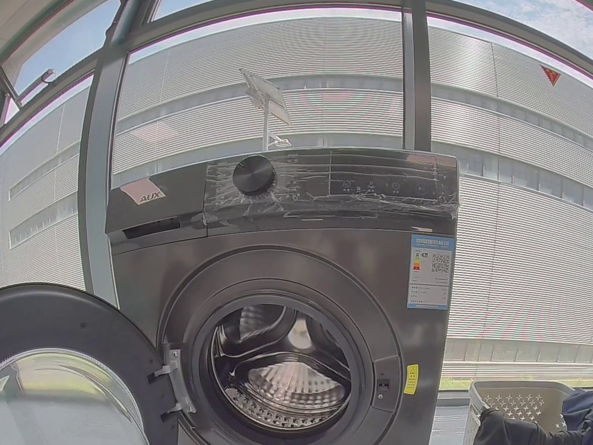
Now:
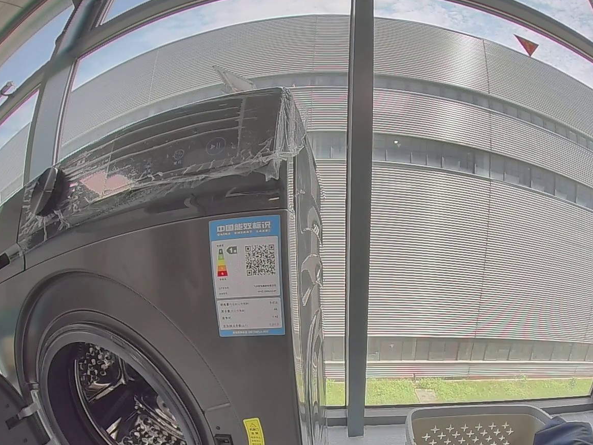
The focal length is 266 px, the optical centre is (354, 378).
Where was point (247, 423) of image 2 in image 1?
[409, 368]
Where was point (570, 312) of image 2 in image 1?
[582, 313]
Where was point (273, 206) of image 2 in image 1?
[451, 233]
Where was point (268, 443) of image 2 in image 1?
[419, 384]
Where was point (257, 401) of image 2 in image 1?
[419, 353]
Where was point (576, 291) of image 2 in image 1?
[587, 294]
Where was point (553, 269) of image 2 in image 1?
[568, 275]
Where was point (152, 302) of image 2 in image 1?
[358, 279]
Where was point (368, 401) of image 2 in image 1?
hidden
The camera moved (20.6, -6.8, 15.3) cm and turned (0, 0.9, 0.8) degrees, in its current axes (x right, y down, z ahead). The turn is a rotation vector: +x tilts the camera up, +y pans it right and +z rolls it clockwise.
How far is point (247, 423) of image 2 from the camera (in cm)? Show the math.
In image 1: (409, 368)
Lens distortion: small
With the camera's turn undone = (409, 368) rotated by (0, -0.9, -0.8) degrees = (405, 367)
Shift in x = 405 - 247 = 158 px
Pixels from centre = 405 - 354 = 51 px
Depth = (focal length · move right - pixels from centre · move ahead) / shift = (266 · 20.6 - 51 · 15.3) / 158 = (5479.6 - 780.3) / 158 = 4699.3 / 158 = 29.7 cm
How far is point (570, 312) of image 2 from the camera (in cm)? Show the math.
In image 1: (582, 313)
Lens distortion: too large to triangulate
Estimated depth ≈ 109.6 cm
